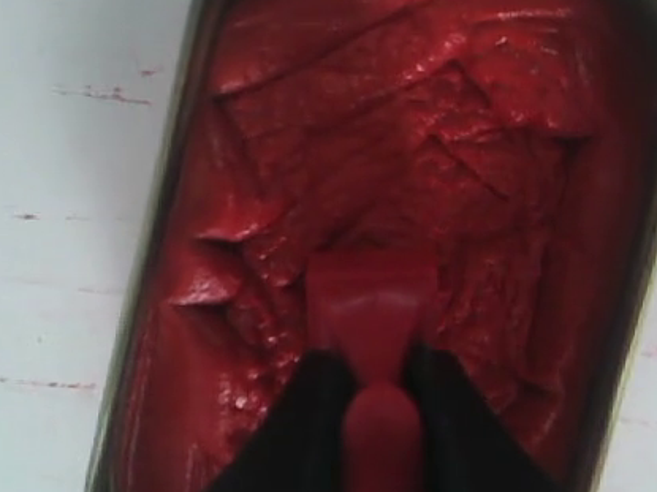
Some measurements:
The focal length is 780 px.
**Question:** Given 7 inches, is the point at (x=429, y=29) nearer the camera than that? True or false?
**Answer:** true

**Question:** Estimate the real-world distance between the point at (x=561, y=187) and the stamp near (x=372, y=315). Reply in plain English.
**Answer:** A straight line from the point at (x=561, y=187) to the stamp near (x=372, y=315) would be 2.0 inches long.

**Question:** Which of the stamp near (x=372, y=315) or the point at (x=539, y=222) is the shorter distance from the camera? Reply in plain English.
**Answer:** Between the stamp near (x=372, y=315) and the point at (x=539, y=222), the one that comes first in depth is the stamp near (x=372, y=315).

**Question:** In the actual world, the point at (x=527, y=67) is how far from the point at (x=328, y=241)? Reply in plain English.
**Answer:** Between the point at (x=527, y=67) and the point at (x=328, y=241), the distance is 2.0 inches.

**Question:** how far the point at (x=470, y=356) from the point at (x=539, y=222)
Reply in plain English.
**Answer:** The vector from the point at (x=470, y=356) to the point at (x=539, y=222) has a length of 1.2 inches.

